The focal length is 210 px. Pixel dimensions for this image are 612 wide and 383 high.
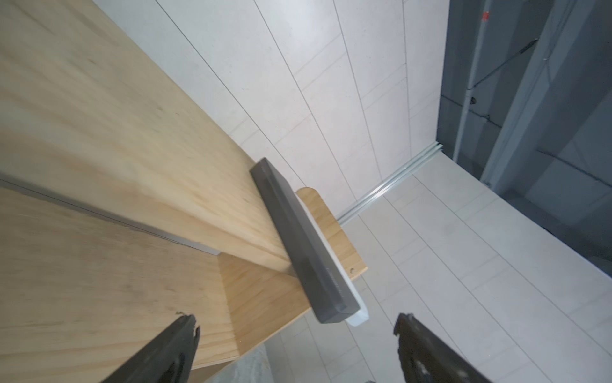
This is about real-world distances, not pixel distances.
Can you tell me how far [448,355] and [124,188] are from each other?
13.2 centimetres

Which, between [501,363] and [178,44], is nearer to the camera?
[178,44]

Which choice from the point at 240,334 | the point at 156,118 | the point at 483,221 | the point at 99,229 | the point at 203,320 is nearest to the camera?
the point at 156,118

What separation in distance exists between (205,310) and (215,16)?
0.45 meters

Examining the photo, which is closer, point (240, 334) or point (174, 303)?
point (174, 303)

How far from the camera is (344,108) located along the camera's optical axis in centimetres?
54.7

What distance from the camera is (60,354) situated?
0.650 ft

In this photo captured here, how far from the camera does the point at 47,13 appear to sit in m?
0.12

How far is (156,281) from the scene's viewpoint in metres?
0.32

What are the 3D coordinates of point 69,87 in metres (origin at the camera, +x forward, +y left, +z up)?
(0.098, 0.104, 0.049)

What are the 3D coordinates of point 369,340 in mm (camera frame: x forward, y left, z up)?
(696, -235, -422)

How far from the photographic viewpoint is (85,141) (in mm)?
87

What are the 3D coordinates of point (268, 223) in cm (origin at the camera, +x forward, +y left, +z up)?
(21.9, 3.0, -2.1)

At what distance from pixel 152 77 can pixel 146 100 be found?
0.06 meters

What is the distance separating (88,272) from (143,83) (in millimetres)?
226

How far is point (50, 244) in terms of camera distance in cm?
23.9

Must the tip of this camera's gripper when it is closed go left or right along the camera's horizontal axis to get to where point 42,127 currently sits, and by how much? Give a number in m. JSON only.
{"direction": "left", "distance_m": 0.090}

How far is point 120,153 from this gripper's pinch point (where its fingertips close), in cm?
10.9

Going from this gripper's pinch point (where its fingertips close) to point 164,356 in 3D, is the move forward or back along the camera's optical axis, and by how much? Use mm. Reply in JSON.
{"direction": "back", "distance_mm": 24}

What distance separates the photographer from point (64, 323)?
212 mm

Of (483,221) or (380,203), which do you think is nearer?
(483,221)

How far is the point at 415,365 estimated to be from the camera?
0.08 meters

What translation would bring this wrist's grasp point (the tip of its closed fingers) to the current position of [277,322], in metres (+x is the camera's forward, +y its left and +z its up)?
(0.272, 0.035, -0.144)

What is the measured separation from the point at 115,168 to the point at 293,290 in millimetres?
334

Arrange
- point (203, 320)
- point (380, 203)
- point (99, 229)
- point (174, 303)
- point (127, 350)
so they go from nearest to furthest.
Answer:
point (127, 350) < point (99, 229) < point (174, 303) < point (203, 320) < point (380, 203)

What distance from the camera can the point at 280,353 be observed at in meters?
0.80
